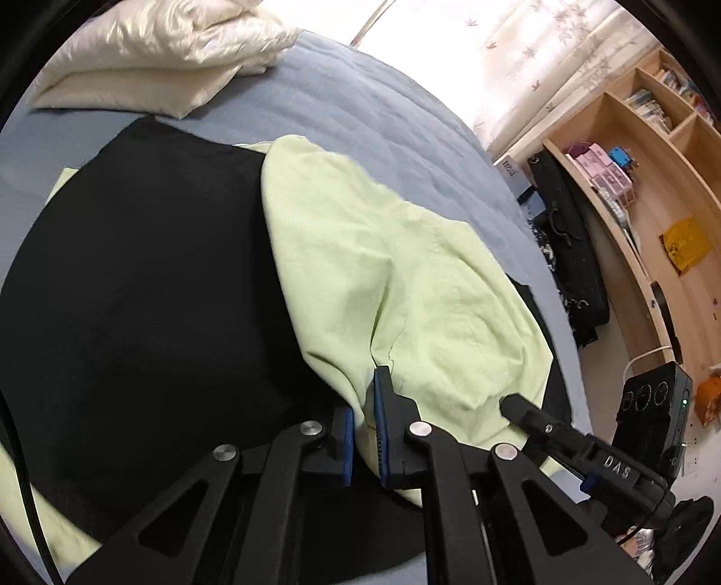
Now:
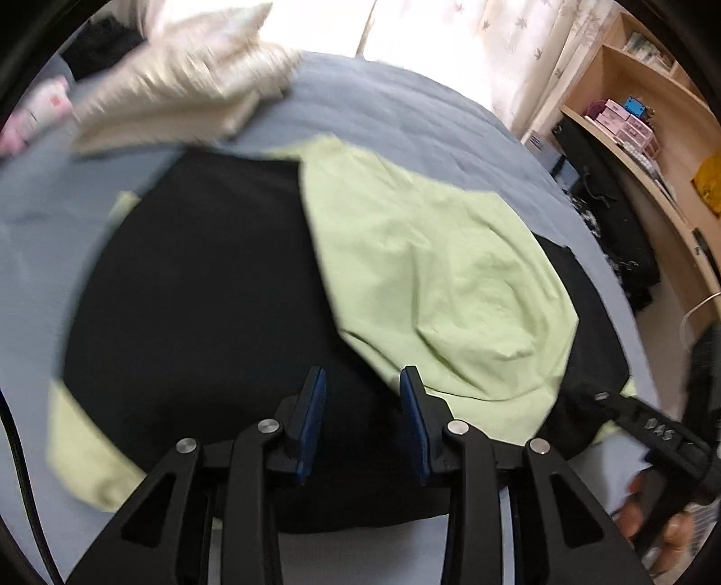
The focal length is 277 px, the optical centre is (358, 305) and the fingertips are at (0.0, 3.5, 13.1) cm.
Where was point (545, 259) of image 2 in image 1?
[516, 295]
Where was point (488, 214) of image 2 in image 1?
[459, 243]
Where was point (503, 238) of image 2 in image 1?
[474, 270]
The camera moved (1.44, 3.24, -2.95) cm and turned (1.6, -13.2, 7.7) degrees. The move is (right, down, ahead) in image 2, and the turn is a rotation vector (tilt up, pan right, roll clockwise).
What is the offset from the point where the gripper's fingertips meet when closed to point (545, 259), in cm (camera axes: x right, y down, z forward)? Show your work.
Match in image 1: (516, 295)
Lens distortion: too large to triangulate
Depth by eye ≈ 23.2 cm
Right of the camera ≈ 18.9 cm
Down from the camera ≈ -4.7 cm
Offset = (right, down, depth) - fingertips = (18.9, -4.7, 23.2) - (0.0, 3.5, 13.1) = (18.9, -8.2, 10.1) cm
If I closed now, would that point be between the fingertips? no
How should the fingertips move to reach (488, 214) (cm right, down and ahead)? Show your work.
Match in image 1: (459, 243)
Lens distortion: too large to triangulate
Depth by eye ≈ 25.0 cm
Right of the camera ≈ 13.3 cm
Down from the camera ≈ -9.3 cm
Offset = (right, down, depth) - fingertips = (13.3, -9.3, 25.0) - (0.0, 3.5, 13.1) = (13.3, -12.8, 11.9) cm
If I closed now, would that point be between the fingertips? no
